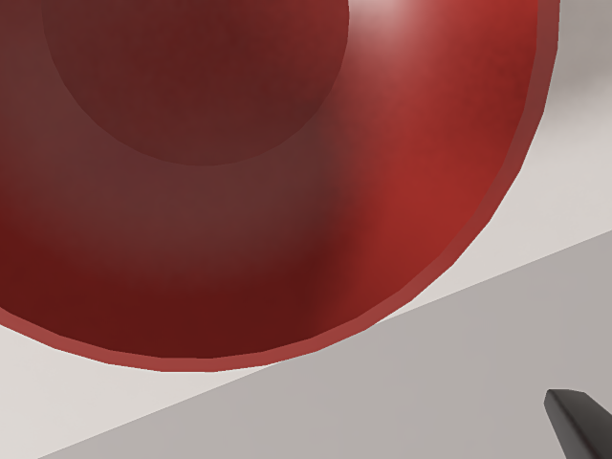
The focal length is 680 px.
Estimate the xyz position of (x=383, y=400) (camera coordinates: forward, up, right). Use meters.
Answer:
(0.175, -0.044, 0.020)

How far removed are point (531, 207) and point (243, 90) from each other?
6.8 cm

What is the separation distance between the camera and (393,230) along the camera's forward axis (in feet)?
0.393

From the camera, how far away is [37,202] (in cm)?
12.3

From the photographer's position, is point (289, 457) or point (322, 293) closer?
point (322, 293)

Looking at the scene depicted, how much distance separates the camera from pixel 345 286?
12.0 cm

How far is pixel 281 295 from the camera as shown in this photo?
124 millimetres

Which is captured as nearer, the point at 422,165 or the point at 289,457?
the point at 422,165

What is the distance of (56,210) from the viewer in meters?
0.125

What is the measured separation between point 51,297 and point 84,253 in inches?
0.45

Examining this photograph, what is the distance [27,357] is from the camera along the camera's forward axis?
0.160m

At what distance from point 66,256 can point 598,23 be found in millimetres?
110

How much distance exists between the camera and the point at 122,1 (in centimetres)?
12.1

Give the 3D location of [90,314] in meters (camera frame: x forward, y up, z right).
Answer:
(0.118, -0.015, -0.038)

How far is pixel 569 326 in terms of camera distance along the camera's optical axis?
0.168 metres

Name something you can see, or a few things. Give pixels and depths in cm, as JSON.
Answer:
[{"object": "bowl", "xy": [200, 162], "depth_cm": 13.6}]

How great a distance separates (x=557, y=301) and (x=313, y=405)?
0.066 metres

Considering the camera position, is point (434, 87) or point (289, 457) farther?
point (289, 457)
